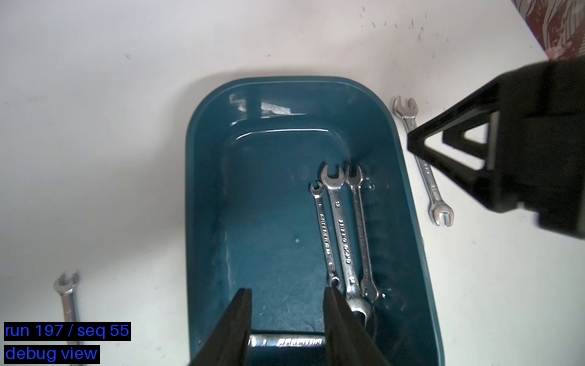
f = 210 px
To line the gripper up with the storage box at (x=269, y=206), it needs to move 2.1 cm left.
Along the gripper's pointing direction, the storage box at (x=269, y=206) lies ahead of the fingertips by 10.8 cm.
